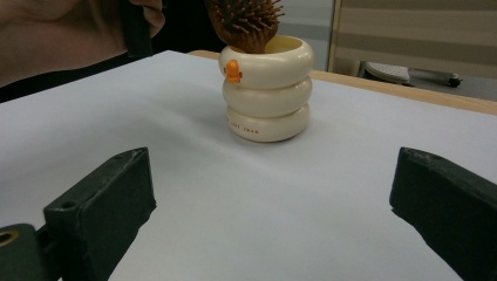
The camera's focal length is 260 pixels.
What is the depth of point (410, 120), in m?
0.316
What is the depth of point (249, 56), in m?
0.241
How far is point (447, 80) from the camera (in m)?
1.760
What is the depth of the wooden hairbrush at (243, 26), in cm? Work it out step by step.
Actual size ~ 7.1 cm
Edges: (212, 26), (278, 26)
Size in pixels = 278 - 212 = 66 px
Distance = focal length * actual size / size in pixels = 260 * 7.1 / 66 = 28.0 cm
